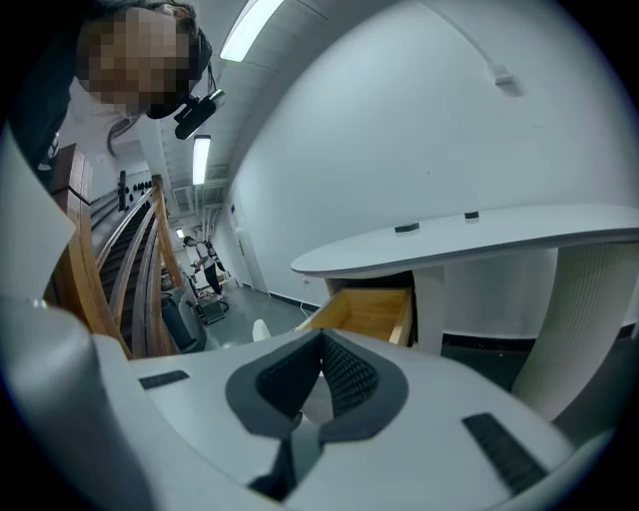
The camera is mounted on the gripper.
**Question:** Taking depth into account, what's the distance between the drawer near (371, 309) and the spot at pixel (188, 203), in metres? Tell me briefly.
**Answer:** Approximately 4.23 m.

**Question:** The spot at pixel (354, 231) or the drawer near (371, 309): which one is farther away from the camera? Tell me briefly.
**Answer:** The spot at pixel (354, 231) is deeper.

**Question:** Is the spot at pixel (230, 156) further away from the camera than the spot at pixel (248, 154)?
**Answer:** Yes

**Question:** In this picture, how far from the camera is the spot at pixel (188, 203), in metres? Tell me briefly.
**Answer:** Depth: 2.76 m.

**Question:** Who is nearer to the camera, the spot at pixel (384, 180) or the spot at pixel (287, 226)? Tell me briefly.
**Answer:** Closer: the spot at pixel (384, 180)

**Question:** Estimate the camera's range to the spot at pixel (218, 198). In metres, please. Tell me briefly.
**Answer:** 3.30 m or so.

